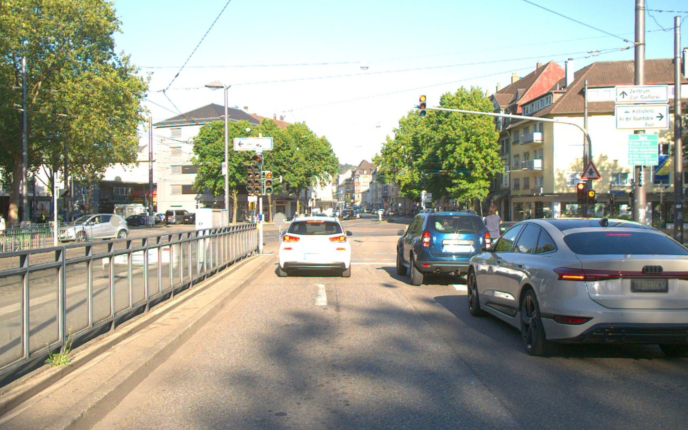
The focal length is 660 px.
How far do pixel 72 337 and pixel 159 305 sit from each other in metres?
3.30

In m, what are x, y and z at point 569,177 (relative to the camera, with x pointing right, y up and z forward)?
(22.89, 3.68, 67.68)

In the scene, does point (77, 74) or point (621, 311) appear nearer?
point (621, 311)

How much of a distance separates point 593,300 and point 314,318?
172 inches

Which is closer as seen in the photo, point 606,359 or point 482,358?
point 606,359

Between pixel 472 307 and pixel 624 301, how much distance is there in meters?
4.22

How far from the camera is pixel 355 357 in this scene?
718 cm

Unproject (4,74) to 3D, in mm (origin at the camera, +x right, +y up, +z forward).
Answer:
(-24153, 9545, 46984)

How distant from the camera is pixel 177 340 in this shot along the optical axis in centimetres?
744

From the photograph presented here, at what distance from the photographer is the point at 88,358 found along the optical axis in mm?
6184

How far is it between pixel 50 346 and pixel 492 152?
71164 millimetres

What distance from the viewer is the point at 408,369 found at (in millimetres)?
6682

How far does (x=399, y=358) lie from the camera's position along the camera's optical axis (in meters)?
7.14

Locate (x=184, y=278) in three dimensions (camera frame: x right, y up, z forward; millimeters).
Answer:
(-2641, -995, 10955)

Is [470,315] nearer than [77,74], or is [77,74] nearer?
[470,315]

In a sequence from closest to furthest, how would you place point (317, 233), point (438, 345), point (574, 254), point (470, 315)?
point (574, 254) < point (438, 345) < point (470, 315) < point (317, 233)

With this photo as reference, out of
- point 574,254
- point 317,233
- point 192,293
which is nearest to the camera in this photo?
point 574,254

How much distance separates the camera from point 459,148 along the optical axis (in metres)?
73.8

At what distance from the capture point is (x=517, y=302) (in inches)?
320

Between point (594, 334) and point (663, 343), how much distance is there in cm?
93

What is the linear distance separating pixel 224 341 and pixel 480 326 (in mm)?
3571

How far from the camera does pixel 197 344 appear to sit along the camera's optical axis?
25.8 ft

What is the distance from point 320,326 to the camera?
355 inches
